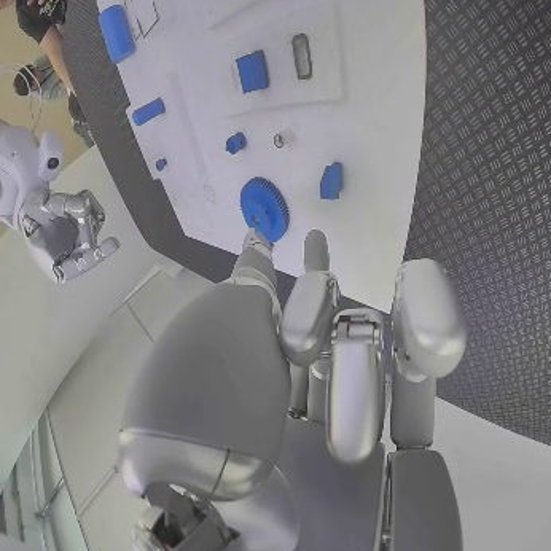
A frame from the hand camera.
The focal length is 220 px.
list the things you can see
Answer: robot hand, blue parts, pale table, another robot, people, dark textured surface
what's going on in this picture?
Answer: a grey robotic hand is reaching toward blue parts laid out on a pale table, with another robot and people off to the left.
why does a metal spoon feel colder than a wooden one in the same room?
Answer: metal conducts heat away from your hand faster than wood does.
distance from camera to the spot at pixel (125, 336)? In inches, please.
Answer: 47.4
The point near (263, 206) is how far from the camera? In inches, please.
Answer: 8.6
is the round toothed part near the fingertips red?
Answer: no, it's blue
